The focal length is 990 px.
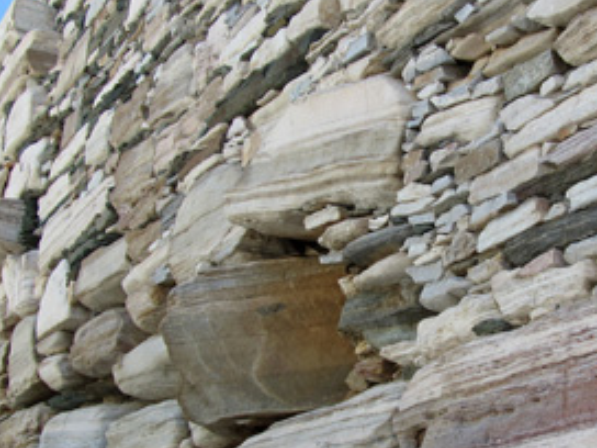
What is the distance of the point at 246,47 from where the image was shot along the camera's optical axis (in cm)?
447

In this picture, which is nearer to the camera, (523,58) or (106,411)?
(523,58)

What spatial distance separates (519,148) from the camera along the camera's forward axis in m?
2.75

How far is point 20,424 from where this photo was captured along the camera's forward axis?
5.28 meters

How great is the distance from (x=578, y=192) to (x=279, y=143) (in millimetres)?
1417

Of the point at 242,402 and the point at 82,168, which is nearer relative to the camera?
the point at 242,402

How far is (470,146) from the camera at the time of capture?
2934mm

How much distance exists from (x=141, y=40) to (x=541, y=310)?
389cm

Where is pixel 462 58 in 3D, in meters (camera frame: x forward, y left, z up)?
(3.15, -0.52, 0.53)

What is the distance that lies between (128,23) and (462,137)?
364 cm

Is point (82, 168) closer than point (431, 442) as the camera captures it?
No

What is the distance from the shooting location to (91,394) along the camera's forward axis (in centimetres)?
500

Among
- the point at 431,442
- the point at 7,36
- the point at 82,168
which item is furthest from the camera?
the point at 7,36

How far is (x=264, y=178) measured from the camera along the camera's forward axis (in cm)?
367

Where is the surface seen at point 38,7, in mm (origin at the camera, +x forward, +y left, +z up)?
(8115, 2036, 1701)

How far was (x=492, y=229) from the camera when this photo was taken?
8.89 ft

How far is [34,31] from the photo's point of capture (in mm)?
7612

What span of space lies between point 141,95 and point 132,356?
159cm

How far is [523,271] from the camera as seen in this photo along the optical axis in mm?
2558

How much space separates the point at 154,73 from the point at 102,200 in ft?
2.41

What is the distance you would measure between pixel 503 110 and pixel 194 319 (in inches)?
58.6

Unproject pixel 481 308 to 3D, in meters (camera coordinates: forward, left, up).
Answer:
(2.66, -0.50, -0.23)

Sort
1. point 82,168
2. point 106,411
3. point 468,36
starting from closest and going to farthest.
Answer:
point 468,36, point 106,411, point 82,168
